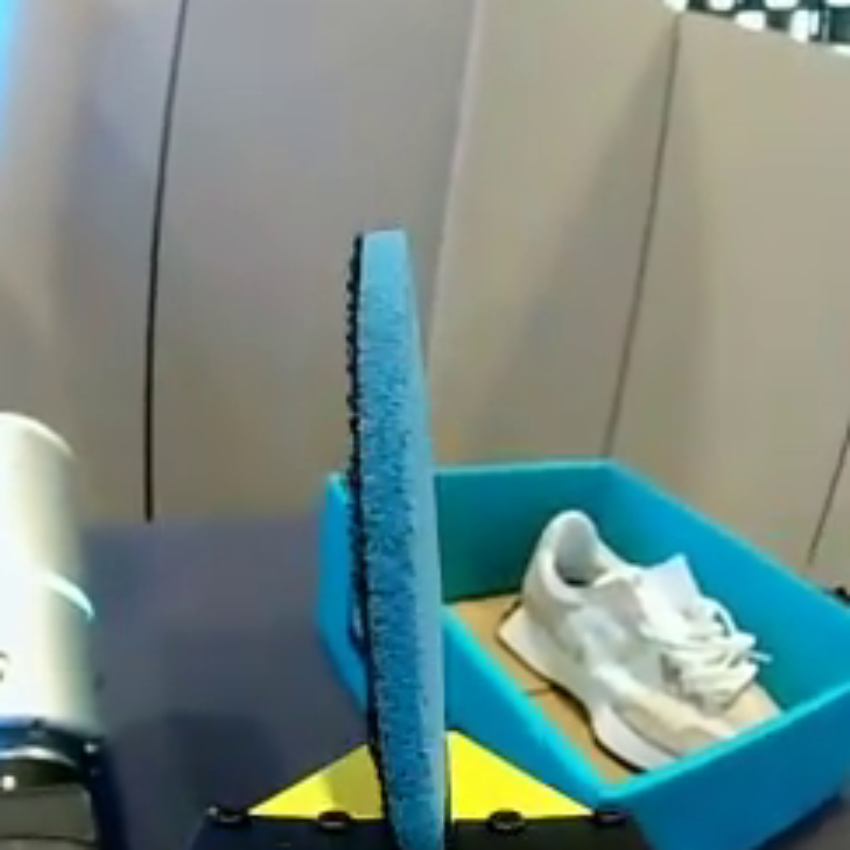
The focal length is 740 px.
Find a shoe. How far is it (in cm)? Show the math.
Pixel: (627, 638)
Edge pixels: (578, 700), (694, 588)
Span in pixels = √((694 - 578)² + (700 - 588)²) = 161 px
Real span ≈ 12.4 cm
Depth = focal length · real span / span in pixels = 740 · 12.4 / 161 = 57.0 cm
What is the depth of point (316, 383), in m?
1.777
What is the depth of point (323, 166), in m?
1.594
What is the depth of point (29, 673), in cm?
27.7
